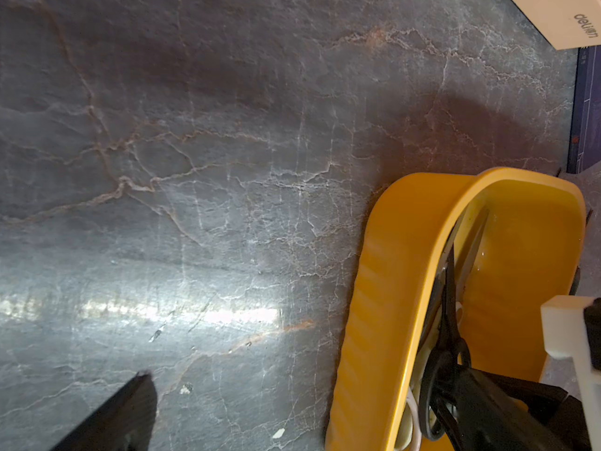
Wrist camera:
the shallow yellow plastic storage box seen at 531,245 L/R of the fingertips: Right
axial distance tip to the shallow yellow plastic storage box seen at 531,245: 146 mm
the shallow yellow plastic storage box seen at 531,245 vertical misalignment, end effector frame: Down by 45 mm
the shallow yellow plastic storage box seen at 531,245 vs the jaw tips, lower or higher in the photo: Higher
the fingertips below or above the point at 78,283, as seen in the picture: Below
